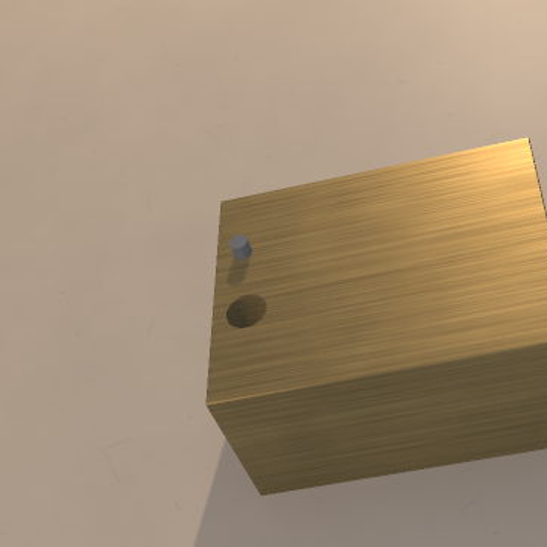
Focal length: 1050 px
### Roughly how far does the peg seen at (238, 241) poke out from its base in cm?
About 0.7 cm

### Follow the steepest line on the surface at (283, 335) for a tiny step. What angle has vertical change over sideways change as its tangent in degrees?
About 0 degrees

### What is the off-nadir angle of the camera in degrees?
About 46 degrees

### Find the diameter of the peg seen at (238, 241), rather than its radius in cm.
About 0.7 cm

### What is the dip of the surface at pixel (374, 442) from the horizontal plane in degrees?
About 90 degrees

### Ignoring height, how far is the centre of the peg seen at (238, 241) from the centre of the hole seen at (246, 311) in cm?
About 3.2 cm

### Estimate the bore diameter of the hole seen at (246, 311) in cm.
About 1.6 cm

